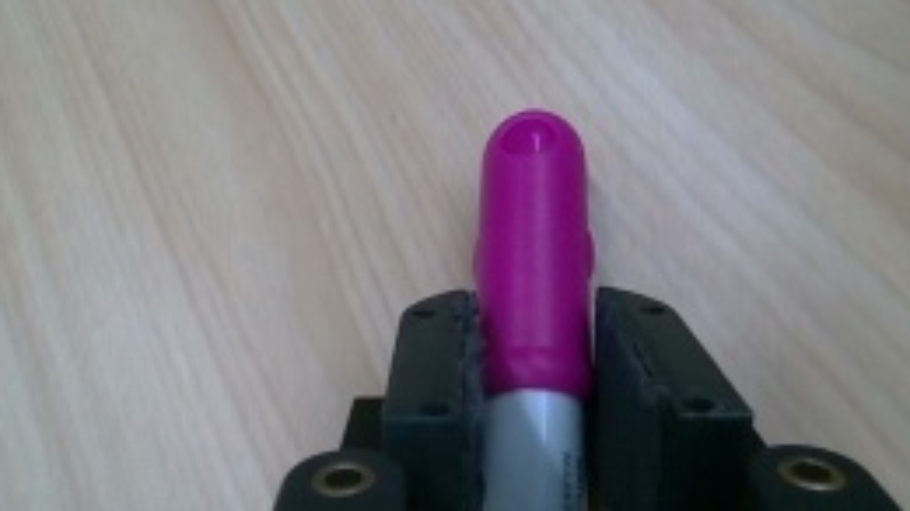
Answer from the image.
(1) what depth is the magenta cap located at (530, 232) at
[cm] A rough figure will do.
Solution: roughly 9 centimeters
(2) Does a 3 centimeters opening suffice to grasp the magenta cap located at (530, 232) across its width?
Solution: yes
